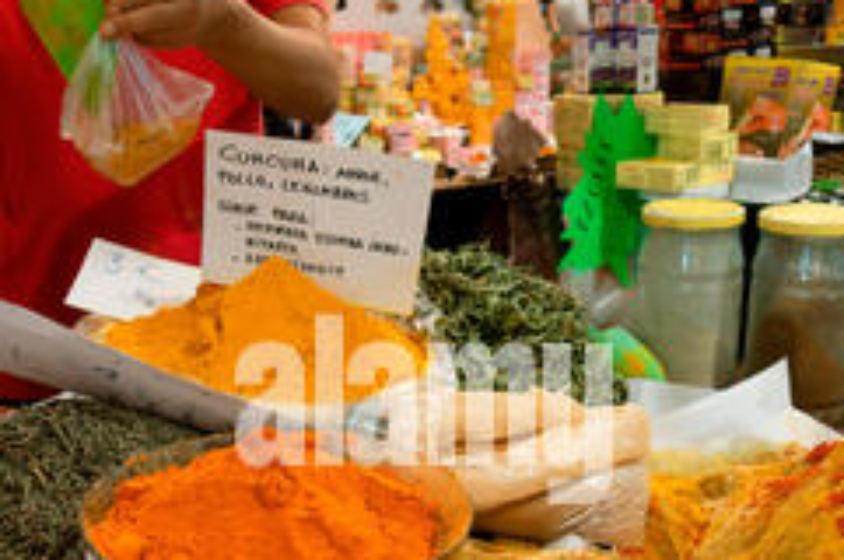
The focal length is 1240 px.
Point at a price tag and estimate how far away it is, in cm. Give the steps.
Position in the image: (316, 215)
Endpoints: (204, 190), (422, 239)
Apparent size = √((422 − 204)² + (239 − 190)²) = 223 px
Actual size ≈ 23.4 cm
Distance = focal length × actual size / apparent size = 1240 × 23.4 / 223 = 130.1 cm
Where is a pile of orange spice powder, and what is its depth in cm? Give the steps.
Position in the image: (267, 526)
Endpoints: (92, 526), (439, 526)
Apparent size = 439 − 92 = 347 px
Actual size ≈ 25.5 cm
Distance = focal length × actual size / apparent size = 1240 × 25.5 / 347 = 91.1 cm
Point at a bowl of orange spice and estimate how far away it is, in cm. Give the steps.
Position in the image: (274, 551)
Endpoints: (92, 551), (464, 540)
Apparent size = √((464 − 92)² + (551 − 540)²) = 372 px
Actual size ≈ 26.9 cm
Distance = focal length × actual size / apparent size = 1240 × 26.9 / 372 = 89.7 cm
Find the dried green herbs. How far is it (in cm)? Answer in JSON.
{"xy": [1, 505], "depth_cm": 104.7}
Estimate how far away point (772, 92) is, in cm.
172.3
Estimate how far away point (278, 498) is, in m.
0.917
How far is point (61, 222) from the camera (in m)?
1.632
